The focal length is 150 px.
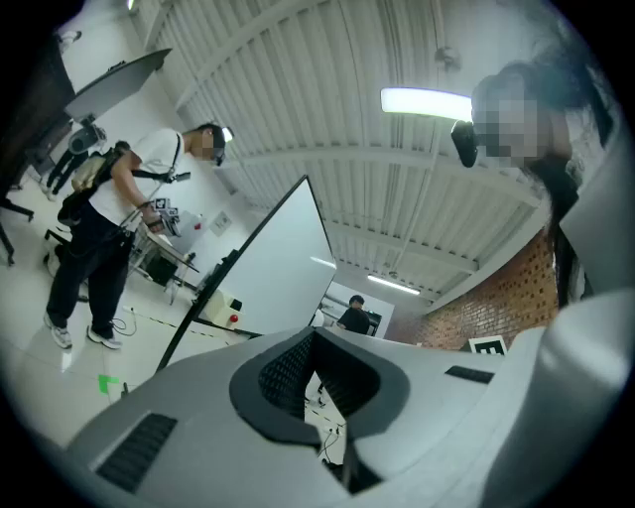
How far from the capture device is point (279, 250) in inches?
31.40

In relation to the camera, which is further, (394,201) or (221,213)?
(221,213)

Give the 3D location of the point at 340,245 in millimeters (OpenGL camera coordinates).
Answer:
(630, 169, -3952)

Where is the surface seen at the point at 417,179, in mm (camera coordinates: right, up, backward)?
(1328, 969, -1658)

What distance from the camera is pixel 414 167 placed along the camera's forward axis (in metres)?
1.559

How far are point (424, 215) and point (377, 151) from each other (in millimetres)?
1268

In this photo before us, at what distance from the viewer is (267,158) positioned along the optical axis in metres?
2.441

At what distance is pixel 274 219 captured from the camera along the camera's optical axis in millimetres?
705

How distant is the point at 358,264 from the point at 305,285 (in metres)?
3.503

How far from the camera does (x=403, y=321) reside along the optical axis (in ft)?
12.192

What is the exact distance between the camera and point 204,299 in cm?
47.8

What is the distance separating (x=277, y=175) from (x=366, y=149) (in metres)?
1.960

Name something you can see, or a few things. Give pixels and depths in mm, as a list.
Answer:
- board [283,267]: 864 mm

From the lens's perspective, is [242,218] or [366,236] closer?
[366,236]

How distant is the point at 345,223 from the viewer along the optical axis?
323.0 centimetres

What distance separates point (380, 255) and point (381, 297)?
5.060ft

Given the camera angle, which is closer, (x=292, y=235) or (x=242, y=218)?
(x=292, y=235)

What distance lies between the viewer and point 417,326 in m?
3.542
